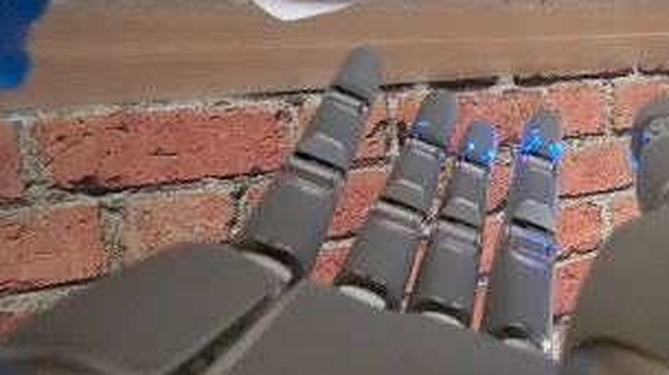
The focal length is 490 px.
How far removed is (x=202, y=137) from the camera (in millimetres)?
491

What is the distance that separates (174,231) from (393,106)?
0.227m

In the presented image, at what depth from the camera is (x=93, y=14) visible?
24.6cm

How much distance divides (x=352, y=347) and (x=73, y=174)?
460 mm

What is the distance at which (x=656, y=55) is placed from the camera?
49.0cm

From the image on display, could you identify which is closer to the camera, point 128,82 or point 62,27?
point 62,27

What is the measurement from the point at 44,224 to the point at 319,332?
0.464 metres

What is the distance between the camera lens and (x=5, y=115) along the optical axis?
18.63 inches

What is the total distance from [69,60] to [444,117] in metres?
0.247

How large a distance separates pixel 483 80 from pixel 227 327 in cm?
50.9

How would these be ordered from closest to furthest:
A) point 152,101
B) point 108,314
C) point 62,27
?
1. point 108,314
2. point 62,27
3. point 152,101

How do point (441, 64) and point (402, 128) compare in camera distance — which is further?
point (402, 128)

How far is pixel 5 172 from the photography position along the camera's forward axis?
0.475 m

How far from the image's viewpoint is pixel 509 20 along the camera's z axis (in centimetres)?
29.4

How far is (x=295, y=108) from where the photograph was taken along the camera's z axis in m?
0.500

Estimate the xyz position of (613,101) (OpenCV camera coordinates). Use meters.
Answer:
(0.354, -0.104, 0.556)

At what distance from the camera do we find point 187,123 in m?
0.488

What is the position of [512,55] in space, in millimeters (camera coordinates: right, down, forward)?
(158, -110, 412)

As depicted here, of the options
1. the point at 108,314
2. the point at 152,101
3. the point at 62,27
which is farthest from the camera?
the point at 152,101

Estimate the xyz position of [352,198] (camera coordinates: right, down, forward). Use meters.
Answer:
(0.023, 0.010, 0.509)

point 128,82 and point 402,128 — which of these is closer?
point 128,82

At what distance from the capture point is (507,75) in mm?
514

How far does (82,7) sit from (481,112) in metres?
0.391
